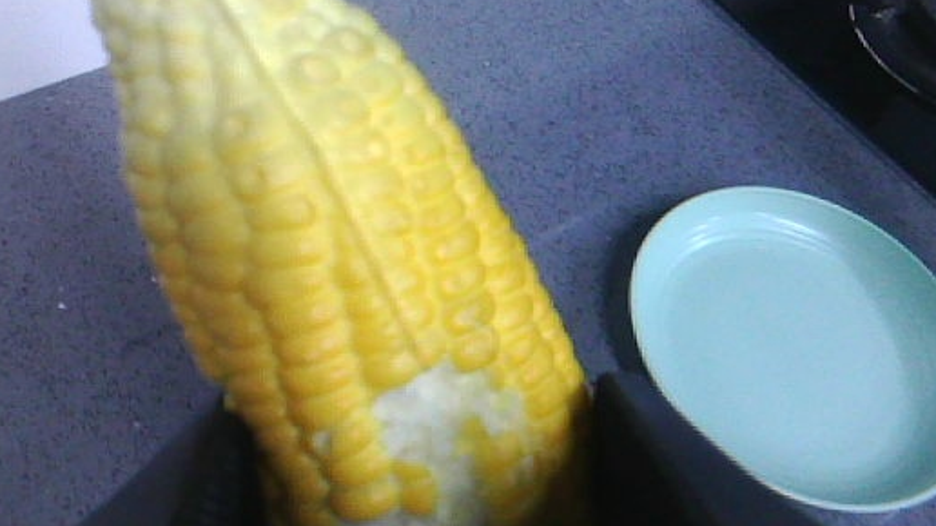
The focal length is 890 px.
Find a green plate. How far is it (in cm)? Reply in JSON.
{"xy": [799, 334], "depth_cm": 50.3}
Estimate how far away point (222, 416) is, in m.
0.103
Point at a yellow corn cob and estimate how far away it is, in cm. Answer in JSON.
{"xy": [351, 283], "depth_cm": 9.2}
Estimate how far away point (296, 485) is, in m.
0.099
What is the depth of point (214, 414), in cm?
10.4
